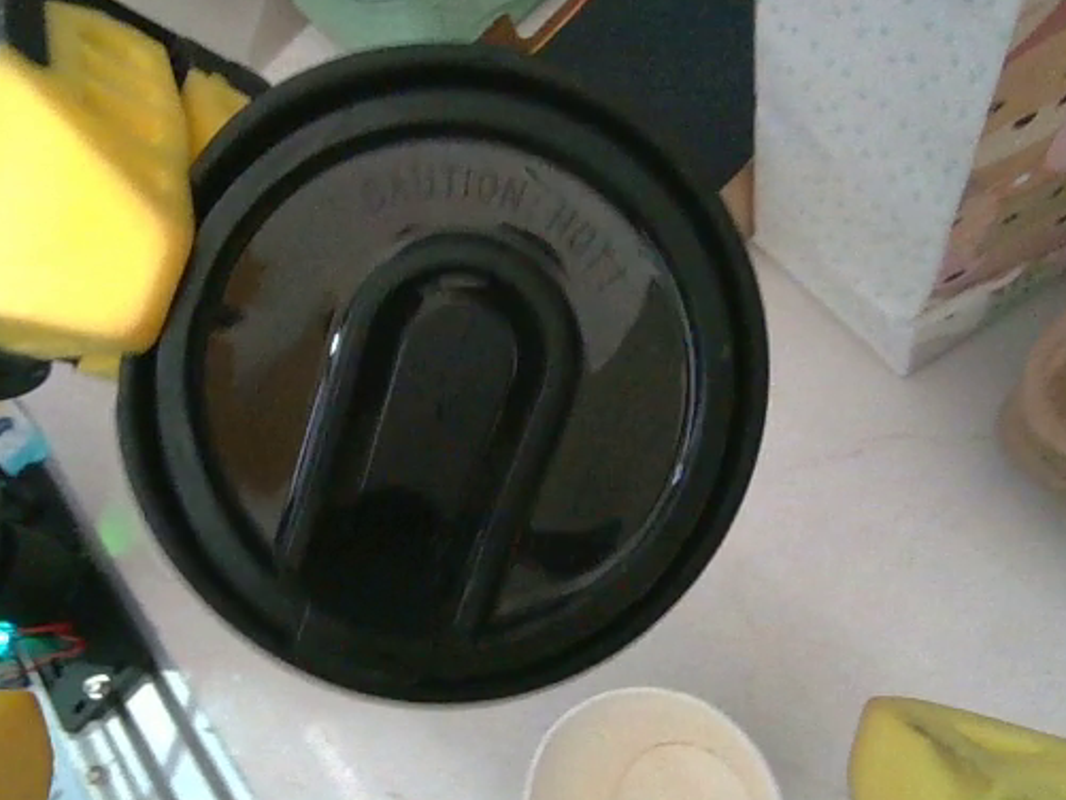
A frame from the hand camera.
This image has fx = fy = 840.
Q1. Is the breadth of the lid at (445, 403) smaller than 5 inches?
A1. yes

